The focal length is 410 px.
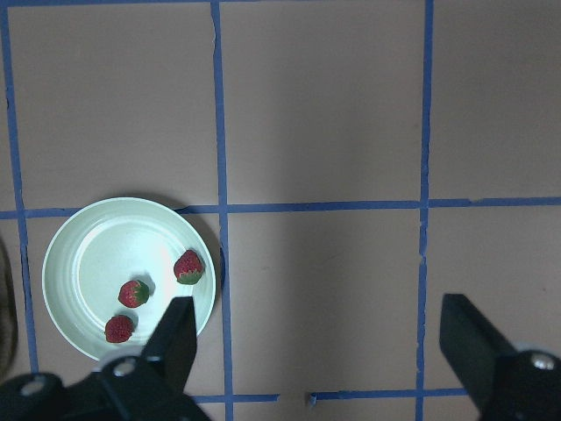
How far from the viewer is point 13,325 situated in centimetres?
49.3

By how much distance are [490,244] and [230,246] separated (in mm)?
310

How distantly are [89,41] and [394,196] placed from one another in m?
0.387

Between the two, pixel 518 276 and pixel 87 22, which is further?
pixel 518 276

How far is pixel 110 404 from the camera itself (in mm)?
87

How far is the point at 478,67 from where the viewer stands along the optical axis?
46.5 centimetres

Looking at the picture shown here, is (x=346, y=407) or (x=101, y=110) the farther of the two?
(x=346, y=407)

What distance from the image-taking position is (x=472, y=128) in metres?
0.474

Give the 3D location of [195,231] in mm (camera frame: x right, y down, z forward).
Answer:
(-102, 25, 455)

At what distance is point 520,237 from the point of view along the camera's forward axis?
1.609 ft

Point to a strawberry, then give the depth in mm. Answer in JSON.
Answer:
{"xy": [188, 267], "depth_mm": 455}

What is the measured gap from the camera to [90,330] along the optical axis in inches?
19.04

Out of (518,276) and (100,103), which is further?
(518,276)

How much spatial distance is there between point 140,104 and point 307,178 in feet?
0.680

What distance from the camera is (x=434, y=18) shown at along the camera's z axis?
18.02 inches

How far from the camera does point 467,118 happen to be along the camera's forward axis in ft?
1.549

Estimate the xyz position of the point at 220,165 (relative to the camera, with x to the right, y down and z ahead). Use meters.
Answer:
(-0.078, -0.050, 0.475)

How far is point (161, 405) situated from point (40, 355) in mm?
522

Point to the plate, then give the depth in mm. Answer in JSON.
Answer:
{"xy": [79, 263], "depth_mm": 477}
